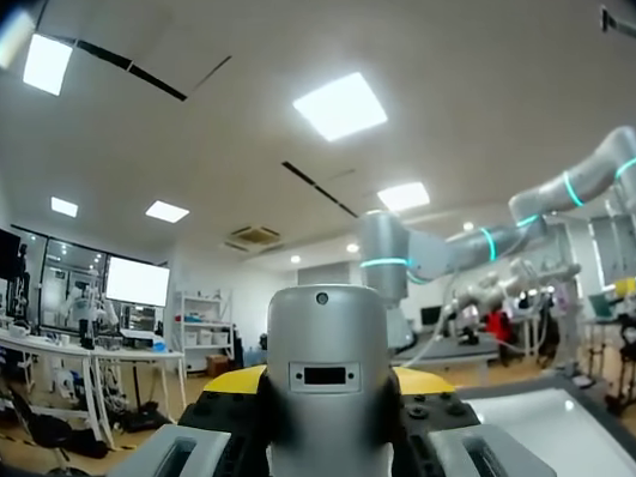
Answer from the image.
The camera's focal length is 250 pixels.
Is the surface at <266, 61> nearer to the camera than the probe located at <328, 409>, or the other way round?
probe located at <328, 409>
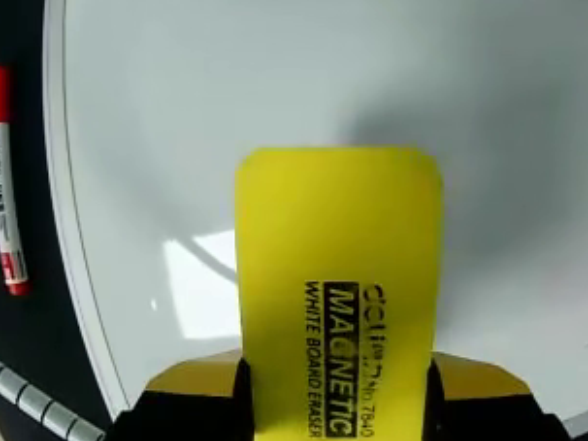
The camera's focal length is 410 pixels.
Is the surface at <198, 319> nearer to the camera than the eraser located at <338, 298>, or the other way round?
eraser located at <338, 298>
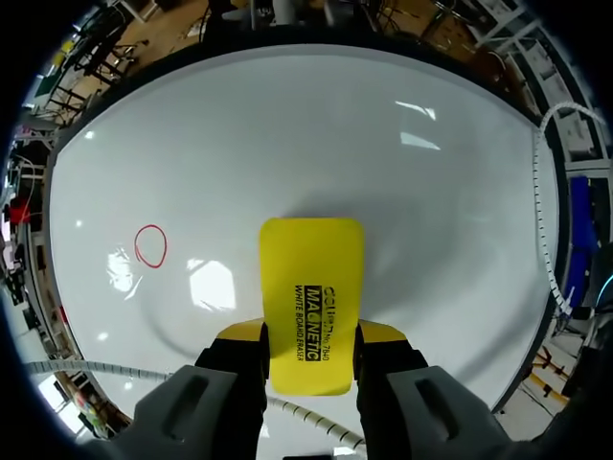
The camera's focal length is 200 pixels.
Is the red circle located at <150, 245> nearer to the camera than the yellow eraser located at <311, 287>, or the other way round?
yellow eraser
